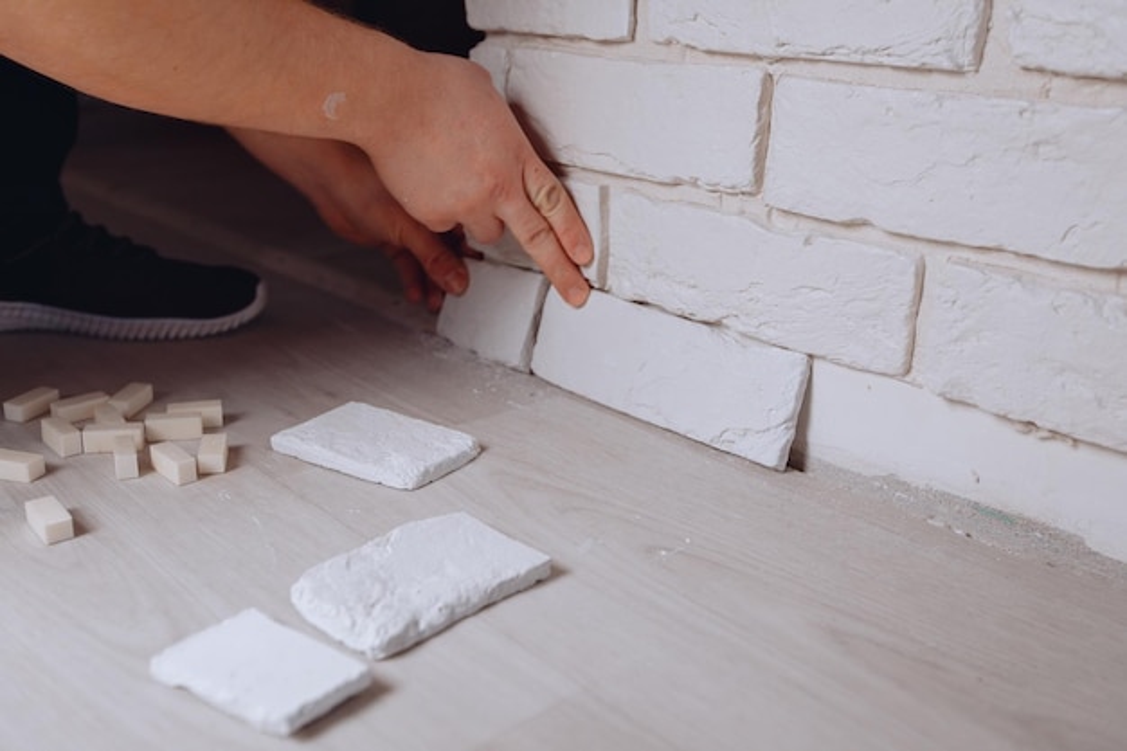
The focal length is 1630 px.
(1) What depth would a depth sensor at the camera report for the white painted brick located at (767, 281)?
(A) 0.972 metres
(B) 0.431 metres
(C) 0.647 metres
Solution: (A) 0.972 metres
